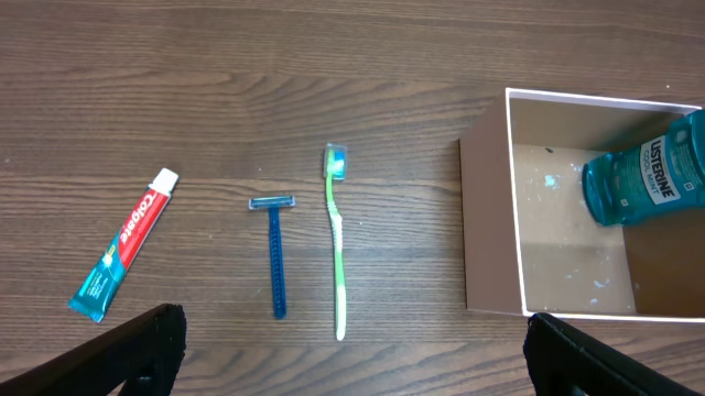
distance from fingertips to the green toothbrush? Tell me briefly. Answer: Straight-line range from the fingertips to the green toothbrush: 28.5 cm.
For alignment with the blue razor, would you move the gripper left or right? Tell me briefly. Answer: With respect to the fingers, the blue razor is located on the left.
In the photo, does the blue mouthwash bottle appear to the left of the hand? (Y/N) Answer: N
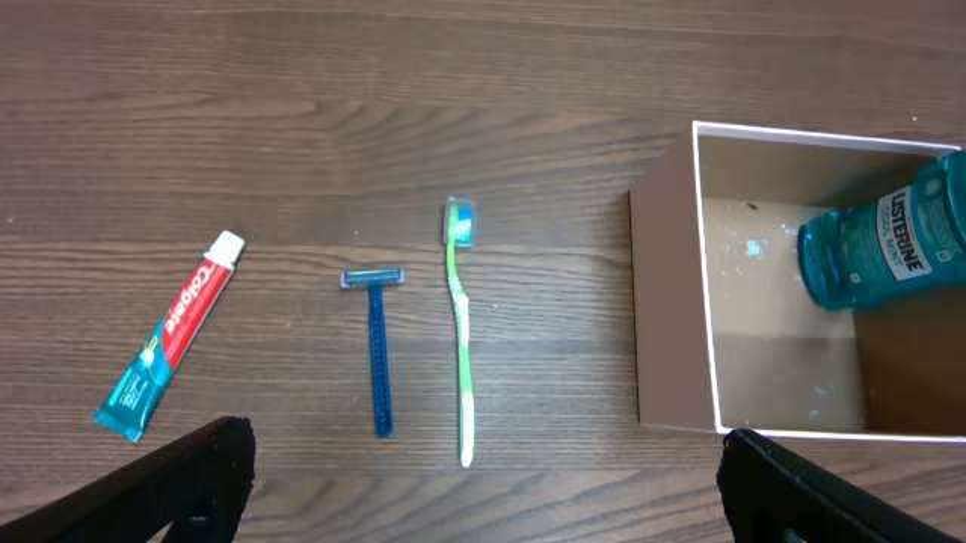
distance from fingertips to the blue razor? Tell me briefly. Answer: Straight-line range from the fingertips to the blue razor: 26.1 cm.
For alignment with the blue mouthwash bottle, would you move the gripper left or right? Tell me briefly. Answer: With respect to the fingers, the blue mouthwash bottle is located on the right.
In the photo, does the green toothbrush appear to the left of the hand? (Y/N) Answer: Y
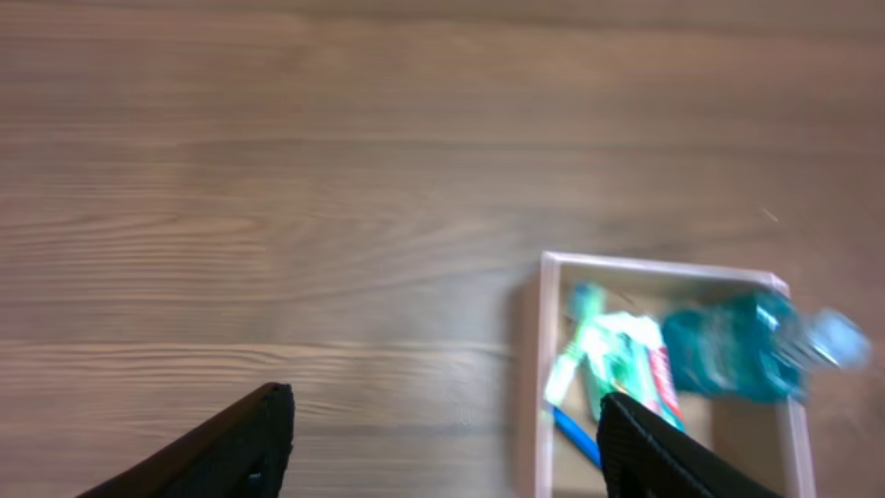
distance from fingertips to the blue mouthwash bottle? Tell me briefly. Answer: Straight-line range from the fingertips to the blue mouthwash bottle: 31.1 cm.
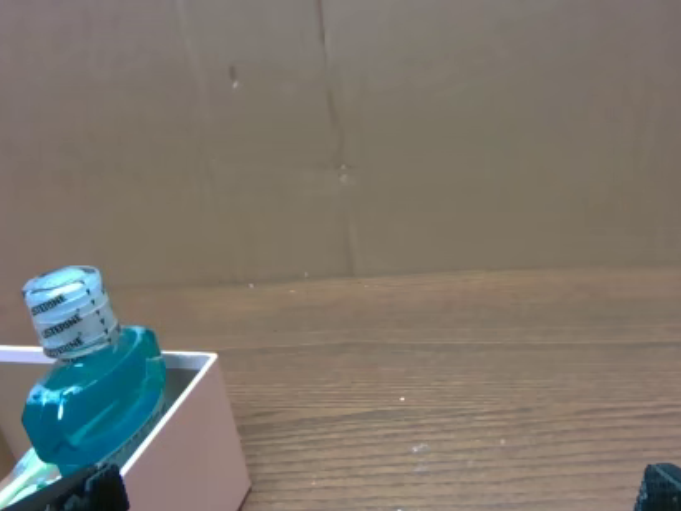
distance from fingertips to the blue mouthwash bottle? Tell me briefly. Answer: Straight-line range from the fingertips to the blue mouthwash bottle: 19.0 cm.
